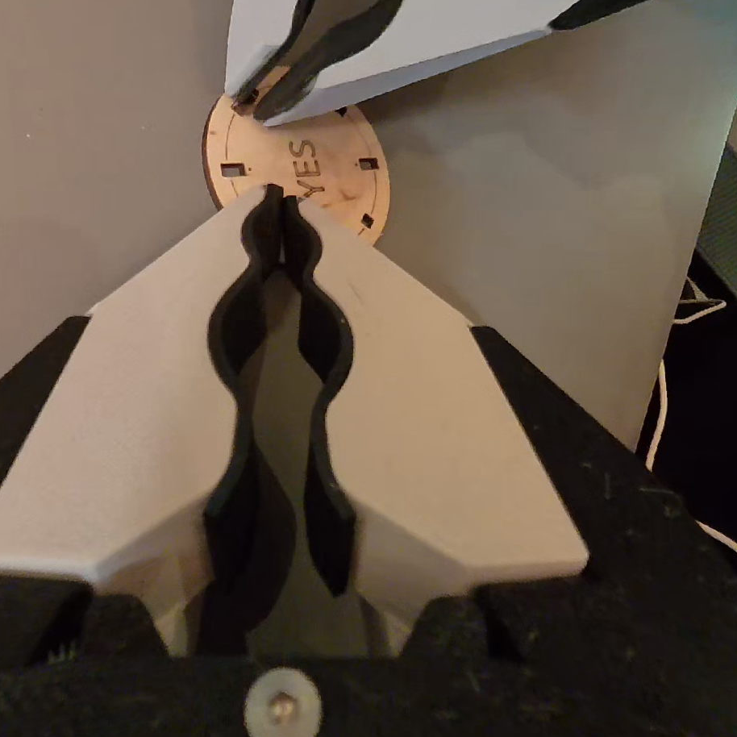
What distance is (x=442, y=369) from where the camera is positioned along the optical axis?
0.091 meters

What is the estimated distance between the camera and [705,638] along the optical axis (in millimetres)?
67

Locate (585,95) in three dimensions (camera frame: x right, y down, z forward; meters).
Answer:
(0.079, -0.102, 0.236)

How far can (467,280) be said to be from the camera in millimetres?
188

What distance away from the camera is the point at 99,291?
0.124m

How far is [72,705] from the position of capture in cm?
5.3

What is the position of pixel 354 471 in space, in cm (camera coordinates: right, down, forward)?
(-0.2, 1.1, 7.7)

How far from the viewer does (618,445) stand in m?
0.084

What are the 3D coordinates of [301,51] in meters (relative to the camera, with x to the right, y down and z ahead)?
(-0.017, -0.084, 0.158)

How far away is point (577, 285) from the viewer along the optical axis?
21.9 cm

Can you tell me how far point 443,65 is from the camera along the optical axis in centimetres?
12.0

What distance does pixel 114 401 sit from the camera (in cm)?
8.1
